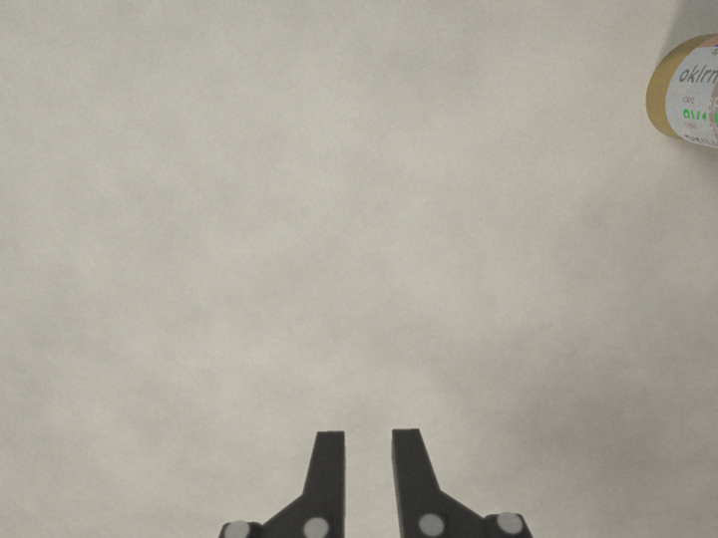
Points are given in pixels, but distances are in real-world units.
The direct distance between point column 121, row 360 and point column 435, row 249 works out to 0.20 m.
From the lens, point column 351, row 178 is about 0.22 m away.
Checking point column 594, row 404 against point column 69, row 495, the farther from the camera turns out to be point column 69, row 495.
The camera sees point column 230, row 195 at a depth of 0.22 m.
Along the optical axis, point column 52, row 444 is offset behind point column 435, row 249 by 0.06 m.
The distance separating point column 52, row 444 and point column 594, row 404 is roughly 0.35 m.
